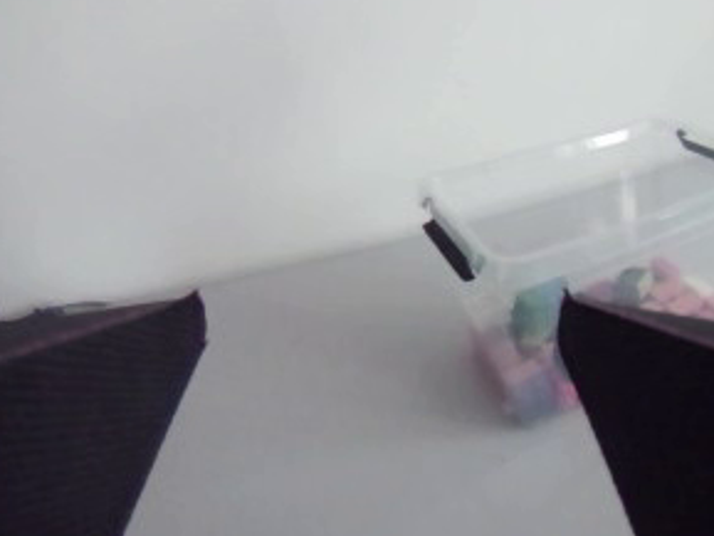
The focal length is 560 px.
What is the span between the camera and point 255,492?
43.9 centimetres

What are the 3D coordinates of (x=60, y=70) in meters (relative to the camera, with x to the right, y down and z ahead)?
(-0.404, -0.248, 0.644)

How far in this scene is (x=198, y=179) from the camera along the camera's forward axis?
0.737 meters

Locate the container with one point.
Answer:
[604,221]

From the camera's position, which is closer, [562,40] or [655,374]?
[655,374]

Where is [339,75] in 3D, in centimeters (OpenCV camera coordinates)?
(-2.4, -24.9, 69.7)

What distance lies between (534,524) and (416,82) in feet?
1.848

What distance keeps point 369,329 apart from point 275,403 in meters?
0.142

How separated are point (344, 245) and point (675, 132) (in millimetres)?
477

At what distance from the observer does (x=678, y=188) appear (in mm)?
503

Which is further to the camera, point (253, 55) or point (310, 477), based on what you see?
point (253, 55)

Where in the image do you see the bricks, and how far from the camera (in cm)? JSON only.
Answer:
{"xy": [534, 376], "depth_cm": 40.8}

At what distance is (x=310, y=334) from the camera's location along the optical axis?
25.12 inches

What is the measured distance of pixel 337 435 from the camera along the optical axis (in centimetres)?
48.5

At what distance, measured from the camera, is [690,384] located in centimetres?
6.3

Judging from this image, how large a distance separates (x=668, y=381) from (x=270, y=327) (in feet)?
2.032

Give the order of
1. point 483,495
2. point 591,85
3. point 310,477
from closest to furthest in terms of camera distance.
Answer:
1. point 483,495
2. point 310,477
3. point 591,85

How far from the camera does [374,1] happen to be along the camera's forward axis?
0.657 meters

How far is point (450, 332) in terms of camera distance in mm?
586
